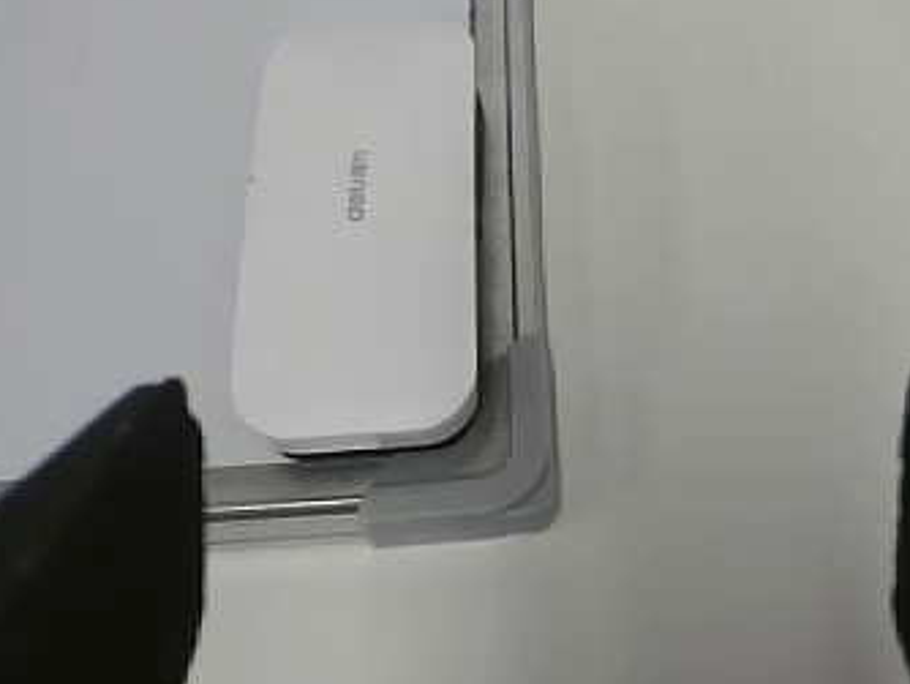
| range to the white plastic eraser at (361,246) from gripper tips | 23 cm. |
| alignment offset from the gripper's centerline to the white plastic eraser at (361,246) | 4 cm to the left; 8 cm down. |
